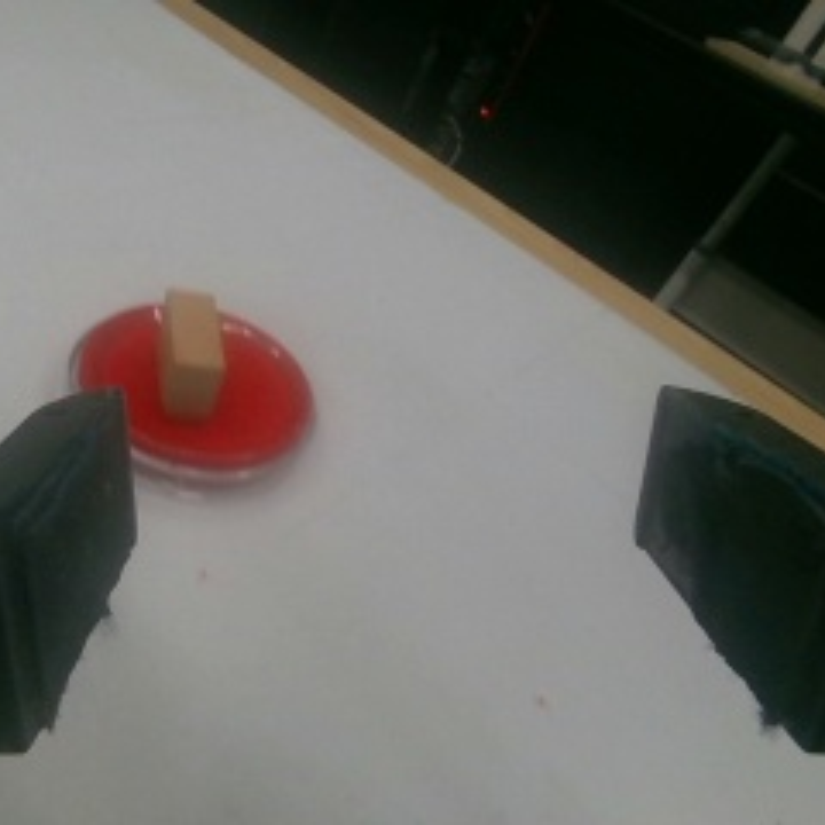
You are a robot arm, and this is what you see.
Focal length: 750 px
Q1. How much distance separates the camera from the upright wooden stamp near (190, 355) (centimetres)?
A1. 21.2 centimetres

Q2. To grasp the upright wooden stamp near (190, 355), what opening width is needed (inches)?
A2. 0.6 inches

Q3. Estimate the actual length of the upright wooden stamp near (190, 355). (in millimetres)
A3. 40 millimetres

